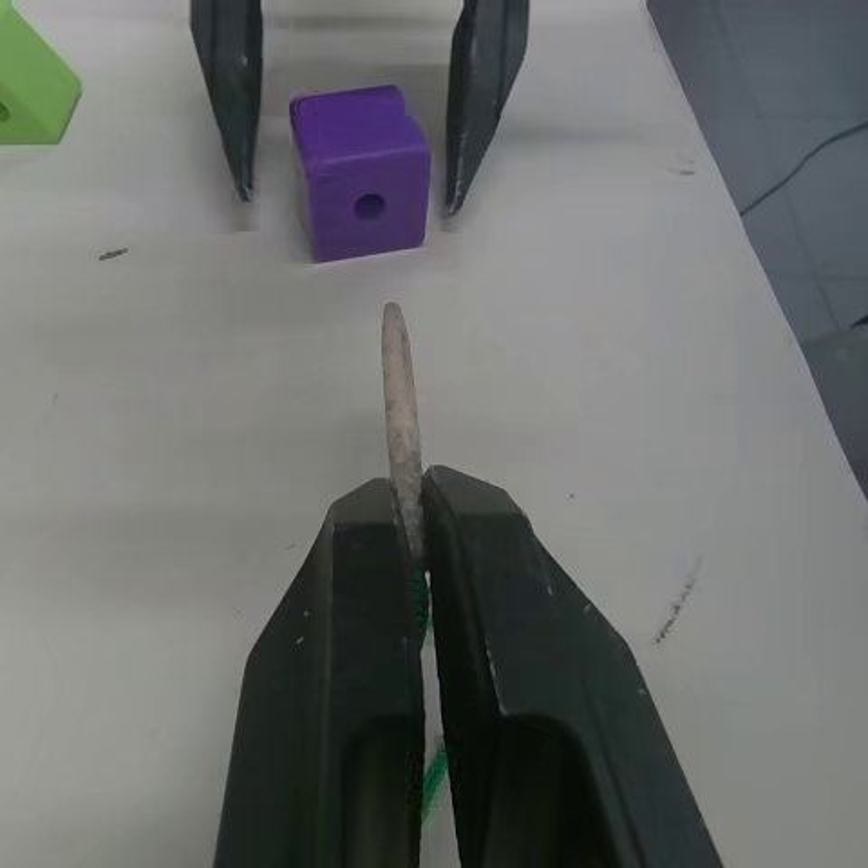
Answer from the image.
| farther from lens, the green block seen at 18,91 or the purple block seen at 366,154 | the green block |
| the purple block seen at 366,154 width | 2.8 centimeters |
